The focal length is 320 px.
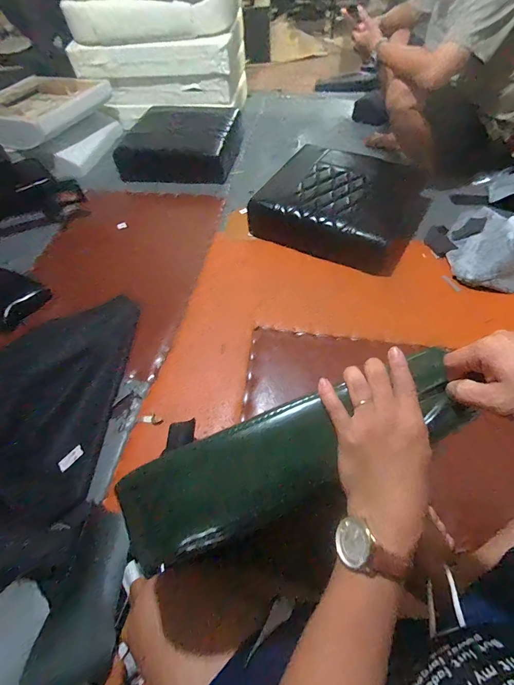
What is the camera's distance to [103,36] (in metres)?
1.526

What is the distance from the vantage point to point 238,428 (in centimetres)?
69.0

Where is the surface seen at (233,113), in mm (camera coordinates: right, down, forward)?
(-119, -1141, 1600)

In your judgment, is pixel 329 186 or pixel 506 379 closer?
pixel 506 379

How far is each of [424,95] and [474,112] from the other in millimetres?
197

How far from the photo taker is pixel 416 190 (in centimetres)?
129.5

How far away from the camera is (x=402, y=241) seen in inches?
43.57

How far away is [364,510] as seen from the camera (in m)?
0.291

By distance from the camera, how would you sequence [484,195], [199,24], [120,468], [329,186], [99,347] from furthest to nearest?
[199,24], [484,195], [329,186], [99,347], [120,468]

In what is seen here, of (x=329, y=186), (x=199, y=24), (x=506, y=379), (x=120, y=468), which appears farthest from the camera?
(x=199, y=24)

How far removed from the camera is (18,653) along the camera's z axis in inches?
20.68

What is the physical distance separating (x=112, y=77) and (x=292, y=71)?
1.251 meters

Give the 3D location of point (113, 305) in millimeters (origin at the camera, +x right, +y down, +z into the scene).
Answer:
(-465, -121, 1046)

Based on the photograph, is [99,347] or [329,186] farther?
[329,186]

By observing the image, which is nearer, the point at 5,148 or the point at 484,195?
the point at 484,195

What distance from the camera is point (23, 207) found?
59.17 inches

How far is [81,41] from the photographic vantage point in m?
1.571

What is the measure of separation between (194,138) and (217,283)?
88.5 cm

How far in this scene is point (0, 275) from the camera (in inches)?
45.35

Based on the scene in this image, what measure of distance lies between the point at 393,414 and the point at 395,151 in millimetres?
1532

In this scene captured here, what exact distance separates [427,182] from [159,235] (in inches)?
43.35

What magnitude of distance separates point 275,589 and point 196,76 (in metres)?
2.108

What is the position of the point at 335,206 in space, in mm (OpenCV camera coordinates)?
(270, -465, 1100)
